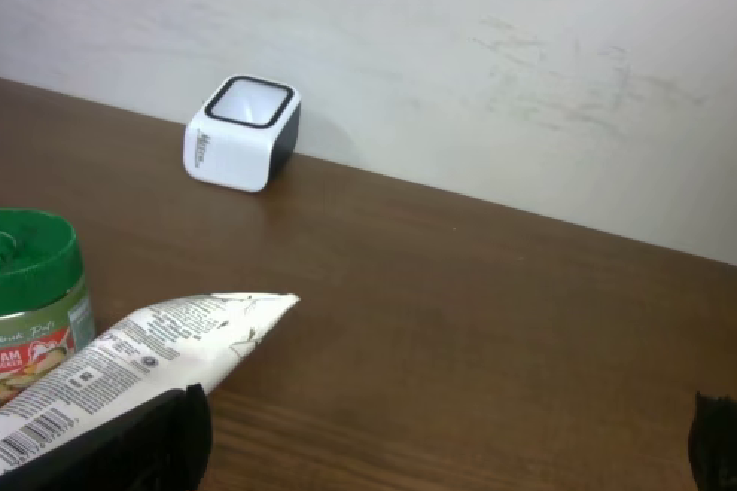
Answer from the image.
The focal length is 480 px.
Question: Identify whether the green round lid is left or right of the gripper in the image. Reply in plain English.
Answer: Left for the green round lid.

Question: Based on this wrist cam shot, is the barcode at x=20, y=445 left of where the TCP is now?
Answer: yes

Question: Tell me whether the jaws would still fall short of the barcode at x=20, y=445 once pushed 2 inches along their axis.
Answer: yes

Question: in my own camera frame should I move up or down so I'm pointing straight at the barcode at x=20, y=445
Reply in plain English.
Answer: Down.

